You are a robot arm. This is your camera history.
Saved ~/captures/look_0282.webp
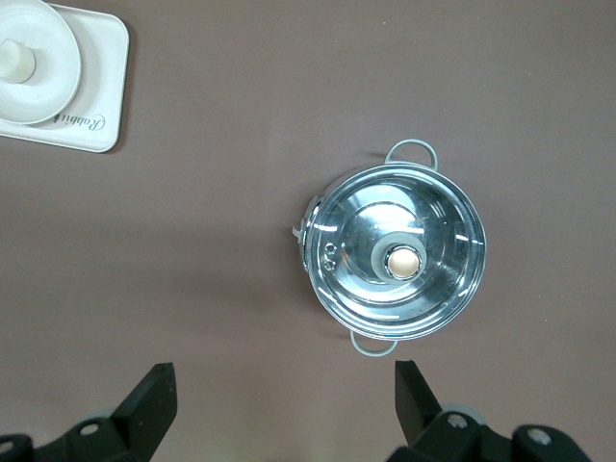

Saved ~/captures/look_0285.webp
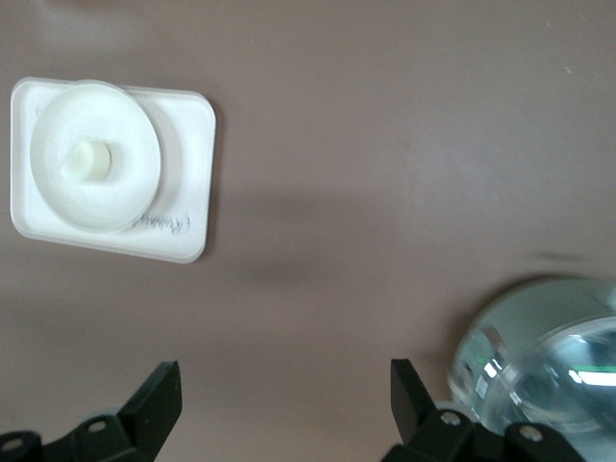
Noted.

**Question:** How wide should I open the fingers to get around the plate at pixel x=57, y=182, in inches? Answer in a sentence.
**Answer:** To fit around the plate at pixel x=57, y=182, the fingers should spread 7.5 inches.

